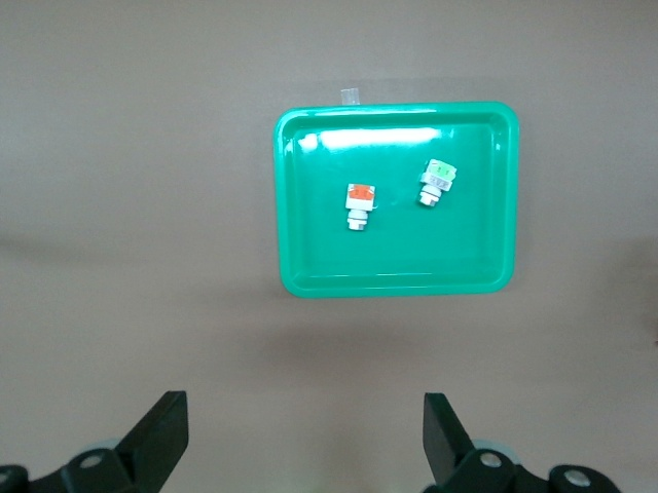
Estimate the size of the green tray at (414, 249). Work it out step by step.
Actual size ~ 33.2 cm
Opposite edges: (276, 202), (515, 197)
Size in the image = sqrt((515 - 276)**2 + (202 - 197)**2) = 239 px
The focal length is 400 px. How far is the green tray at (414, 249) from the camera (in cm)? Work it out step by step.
Depth = focal length * actual size / size in the image = 400 * 33.2 / 239 = 55.6 cm
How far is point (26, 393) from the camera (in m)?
0.636
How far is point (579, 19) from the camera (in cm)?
54.0
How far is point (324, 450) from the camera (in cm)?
64.4
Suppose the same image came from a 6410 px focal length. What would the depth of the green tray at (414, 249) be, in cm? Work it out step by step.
Depth = focal length * actual size / size in the image = 6410 * 33.2 / 239 = 890.4 cm
